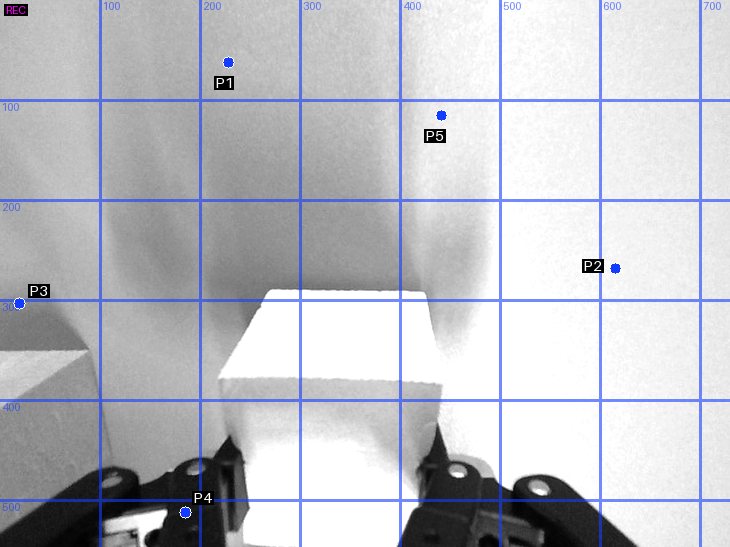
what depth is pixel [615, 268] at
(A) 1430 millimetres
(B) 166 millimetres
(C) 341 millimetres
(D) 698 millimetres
(B) 166 millimetres
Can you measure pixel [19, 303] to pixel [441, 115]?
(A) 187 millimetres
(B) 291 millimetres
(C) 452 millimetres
(A) 187 millimetres
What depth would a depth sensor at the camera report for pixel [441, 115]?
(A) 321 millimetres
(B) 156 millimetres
(B) 156 millimetres
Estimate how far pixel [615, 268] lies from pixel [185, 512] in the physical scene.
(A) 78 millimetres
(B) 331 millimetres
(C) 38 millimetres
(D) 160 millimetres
(D) 160 millimetres
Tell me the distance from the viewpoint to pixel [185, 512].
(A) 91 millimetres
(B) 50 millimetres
(A) 91 millimetres
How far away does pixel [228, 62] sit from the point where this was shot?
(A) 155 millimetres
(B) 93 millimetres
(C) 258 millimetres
(A) 155 millimetres
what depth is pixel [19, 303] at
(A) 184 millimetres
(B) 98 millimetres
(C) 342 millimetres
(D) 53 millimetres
(A) 184 millimetres
